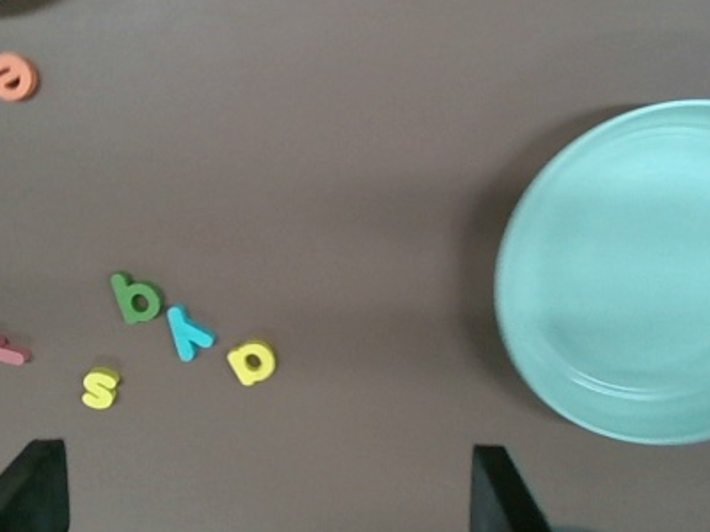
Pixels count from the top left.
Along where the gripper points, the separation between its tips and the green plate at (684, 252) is 9.1 inches.
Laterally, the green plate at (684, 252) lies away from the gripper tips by 8.8 inches right.
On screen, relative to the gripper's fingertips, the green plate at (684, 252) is higher.
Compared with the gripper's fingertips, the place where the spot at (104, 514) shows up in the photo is lower.
